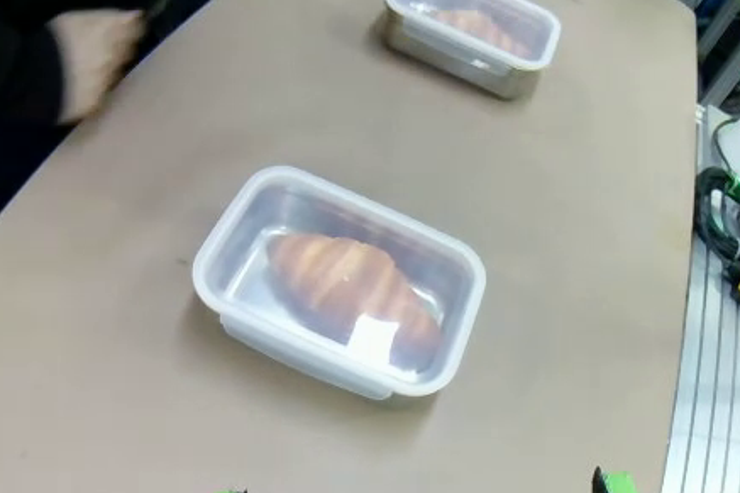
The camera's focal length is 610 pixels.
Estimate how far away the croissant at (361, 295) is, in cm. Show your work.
Physical size ~ 14.2 cm
Endpoints: (268, 257), (439, 328)
Size in pixels = sqrt((439 - 268)**2 + (328 - 257)**2) = 185 px
Depth = focal length * physical size / size in pixels = 610 * 14.2 / 185 = 46.8 cm
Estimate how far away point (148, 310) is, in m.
0.431
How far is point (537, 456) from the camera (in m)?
0.459
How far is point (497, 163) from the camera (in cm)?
59.4
